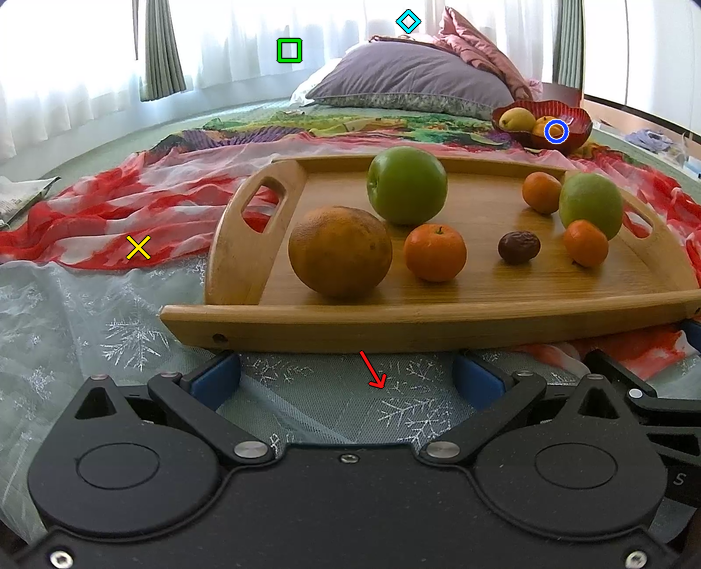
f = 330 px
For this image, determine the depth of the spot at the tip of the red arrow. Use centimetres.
13.3
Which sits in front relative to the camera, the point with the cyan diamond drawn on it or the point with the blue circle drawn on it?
point with the blue circle drawn on it
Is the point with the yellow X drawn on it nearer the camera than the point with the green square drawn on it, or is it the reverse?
point with the yellow X drawn on it
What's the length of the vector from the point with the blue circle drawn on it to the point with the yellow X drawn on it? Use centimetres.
65.4
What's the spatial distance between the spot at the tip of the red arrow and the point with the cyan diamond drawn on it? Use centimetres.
172.4
